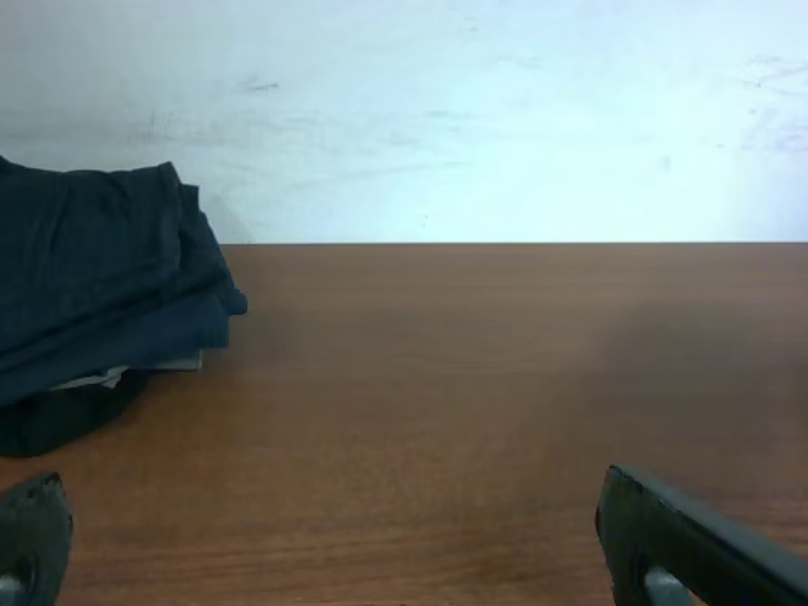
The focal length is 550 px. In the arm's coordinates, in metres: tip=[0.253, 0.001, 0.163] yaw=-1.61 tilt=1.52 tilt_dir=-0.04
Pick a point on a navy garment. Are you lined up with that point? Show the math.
Navy garment: pixel (36, 278)
Going straight down, the gripper lands: below the image
Offset right in the image ~ -0.216 m
Offset up in the image ~ 0.287 m
Image right, in the arm's axes = (cos(yaw), sin(yaw)) = (cos(-1.61), sin(-1.61)) = (-0.039, -0.999)
Image up, in the arm's axes = (-sin(yaw), cos(yaw)) = (0.999, -0.039)
Move = offset right * image right + offset up * image up = -0.216 * (-0.039, -0.999) + 0.287 * (0.999, -0.039) = (0.295, 0.205) m
Target = tip + move = (0.253, 0.001) + (0.295, 0.205) = (0.548, 0.206) m
Distance to move = sqrt(0.295**2 + 0.205**2) = 0.359 m
Lined up (within 0.02 m)? 0.359 >= 0.02, so no
